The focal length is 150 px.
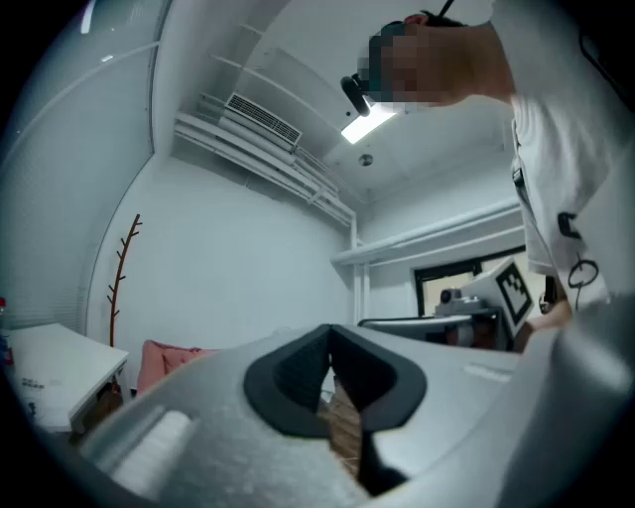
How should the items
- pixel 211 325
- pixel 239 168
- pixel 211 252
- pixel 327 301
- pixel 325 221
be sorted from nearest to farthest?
pixel 211 325
pixel 211 252
pixel 239 168
pixel 327 301
pixel 325 221

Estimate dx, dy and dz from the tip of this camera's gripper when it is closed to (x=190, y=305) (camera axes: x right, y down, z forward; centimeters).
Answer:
(-126.7, 43.7, 100.9)

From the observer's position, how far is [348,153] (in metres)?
1.99

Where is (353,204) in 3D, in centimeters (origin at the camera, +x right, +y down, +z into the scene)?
(62.0, -95.0, 276.4)

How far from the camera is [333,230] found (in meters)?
2.77

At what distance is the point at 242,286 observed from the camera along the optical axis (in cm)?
152.0

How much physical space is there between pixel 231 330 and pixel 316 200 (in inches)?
78.50

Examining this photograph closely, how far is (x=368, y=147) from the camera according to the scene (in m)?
1.85

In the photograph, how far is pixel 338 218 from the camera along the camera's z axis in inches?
99.33

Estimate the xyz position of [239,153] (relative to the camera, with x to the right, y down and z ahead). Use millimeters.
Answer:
(-930, -1149, 1386)

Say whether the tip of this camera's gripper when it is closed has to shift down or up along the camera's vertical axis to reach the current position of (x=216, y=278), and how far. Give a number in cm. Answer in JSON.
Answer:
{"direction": "down", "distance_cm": 19.9}

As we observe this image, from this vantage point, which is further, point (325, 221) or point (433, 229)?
point (325, 221)

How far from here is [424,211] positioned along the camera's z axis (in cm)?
187.6

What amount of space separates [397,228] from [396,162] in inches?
41.57

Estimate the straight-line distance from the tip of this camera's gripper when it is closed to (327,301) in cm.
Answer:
229.4

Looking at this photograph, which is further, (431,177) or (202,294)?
(431,177)

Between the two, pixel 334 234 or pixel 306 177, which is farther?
pixel 334 234

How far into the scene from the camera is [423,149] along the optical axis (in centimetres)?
165.9

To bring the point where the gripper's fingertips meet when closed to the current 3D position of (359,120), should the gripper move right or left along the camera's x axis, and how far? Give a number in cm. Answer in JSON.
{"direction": "right", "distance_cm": 35.1}

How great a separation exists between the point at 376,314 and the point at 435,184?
7.227 feet

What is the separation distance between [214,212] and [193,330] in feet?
4.15

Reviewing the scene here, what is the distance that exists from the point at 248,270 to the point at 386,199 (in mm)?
2419

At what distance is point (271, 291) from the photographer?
5.682 feet

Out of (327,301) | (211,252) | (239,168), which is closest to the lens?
(211,252)

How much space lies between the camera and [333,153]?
1866 millimetres

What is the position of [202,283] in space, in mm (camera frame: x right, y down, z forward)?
(-1184, 292, 1252)

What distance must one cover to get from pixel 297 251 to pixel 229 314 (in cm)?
118.2
